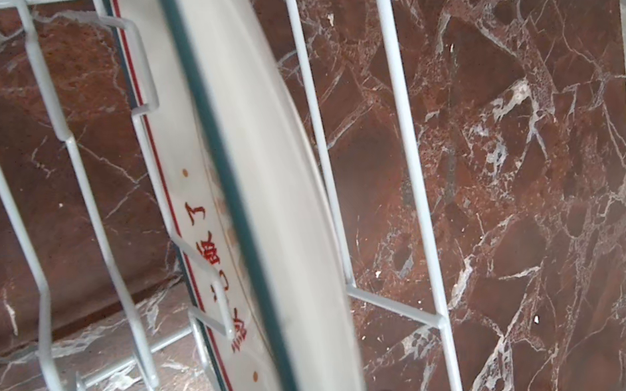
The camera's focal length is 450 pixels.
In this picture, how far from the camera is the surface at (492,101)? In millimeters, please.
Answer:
340 mm
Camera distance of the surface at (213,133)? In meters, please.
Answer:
0.067 m
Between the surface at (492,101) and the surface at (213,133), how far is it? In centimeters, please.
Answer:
32.1 cm
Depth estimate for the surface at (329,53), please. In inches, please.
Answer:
10.4 in
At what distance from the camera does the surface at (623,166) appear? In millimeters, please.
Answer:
451 mm
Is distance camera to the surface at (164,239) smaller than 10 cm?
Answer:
nope
